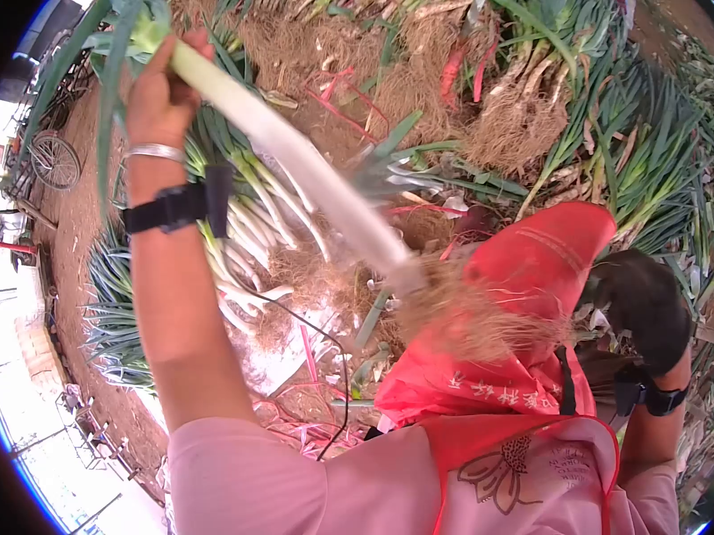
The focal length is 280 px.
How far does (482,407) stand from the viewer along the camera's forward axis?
0.28 meters

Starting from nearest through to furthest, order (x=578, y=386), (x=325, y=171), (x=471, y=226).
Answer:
(x=325, y=171)
(x=578, y=386)
(x=471, y=226)

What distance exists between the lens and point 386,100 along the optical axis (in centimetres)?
61.0

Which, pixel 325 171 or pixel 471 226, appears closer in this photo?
pixel 325 171

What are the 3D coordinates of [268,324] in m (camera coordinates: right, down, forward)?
(-0.281, 0.180, 0.827)

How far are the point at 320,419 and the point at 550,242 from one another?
88.3 centimetres

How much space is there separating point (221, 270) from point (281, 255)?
0.22m

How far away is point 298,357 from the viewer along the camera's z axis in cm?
82.5

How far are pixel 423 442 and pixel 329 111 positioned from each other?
2.832 ft

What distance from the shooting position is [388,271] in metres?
0.20

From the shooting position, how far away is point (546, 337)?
269 millimetres

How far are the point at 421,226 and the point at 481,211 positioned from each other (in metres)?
0.17

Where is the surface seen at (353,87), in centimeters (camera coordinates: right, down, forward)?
(-2.1, -51.2, 66.1)

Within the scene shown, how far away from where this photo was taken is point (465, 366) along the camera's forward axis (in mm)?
286

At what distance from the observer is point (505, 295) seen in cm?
27.2

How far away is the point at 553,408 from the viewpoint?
0.25m

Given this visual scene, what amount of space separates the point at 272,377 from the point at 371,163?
759mm

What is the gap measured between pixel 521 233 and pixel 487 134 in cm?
31.2

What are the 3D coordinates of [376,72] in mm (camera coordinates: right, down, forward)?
(43, -561, 645)

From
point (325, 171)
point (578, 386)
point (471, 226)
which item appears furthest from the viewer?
point (471, 226)

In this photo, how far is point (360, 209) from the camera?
20.4cm
